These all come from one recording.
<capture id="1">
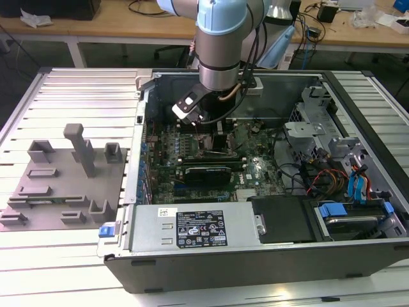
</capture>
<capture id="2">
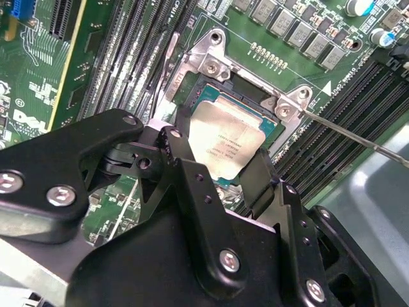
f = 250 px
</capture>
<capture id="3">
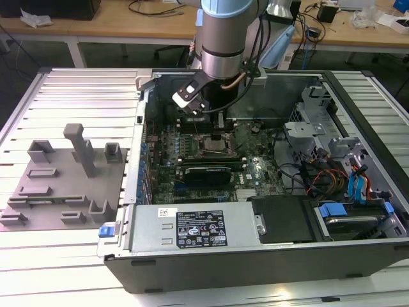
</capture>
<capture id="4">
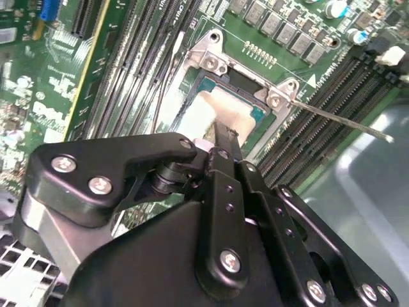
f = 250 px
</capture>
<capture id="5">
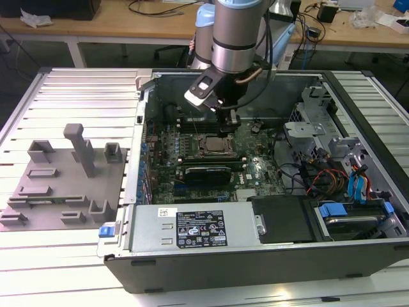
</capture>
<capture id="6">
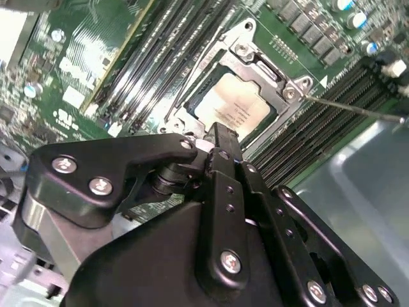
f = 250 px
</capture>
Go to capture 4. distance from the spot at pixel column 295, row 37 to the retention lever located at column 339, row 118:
2 inches
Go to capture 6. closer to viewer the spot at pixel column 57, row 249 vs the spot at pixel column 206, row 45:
the spot at pixel column 57, row 249
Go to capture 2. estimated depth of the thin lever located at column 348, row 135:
6 inches
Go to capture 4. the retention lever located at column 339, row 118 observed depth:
5 inches
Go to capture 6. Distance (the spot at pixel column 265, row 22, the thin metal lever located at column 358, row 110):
4 inches
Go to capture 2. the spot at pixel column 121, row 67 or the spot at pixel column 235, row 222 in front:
the spot at pixel column 235, row 222
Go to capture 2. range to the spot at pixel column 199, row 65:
5 inches
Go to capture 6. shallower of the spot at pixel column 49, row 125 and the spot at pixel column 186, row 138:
the spot at pixel column 186, row 138
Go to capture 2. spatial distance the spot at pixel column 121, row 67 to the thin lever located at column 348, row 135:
5 inches
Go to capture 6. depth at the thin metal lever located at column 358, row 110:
7 inches
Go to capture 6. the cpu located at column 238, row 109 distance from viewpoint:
7 inches
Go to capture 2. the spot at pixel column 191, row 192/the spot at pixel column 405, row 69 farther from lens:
the spot at pixel column 405, row 69
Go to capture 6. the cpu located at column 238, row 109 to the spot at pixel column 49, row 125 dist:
6 inches
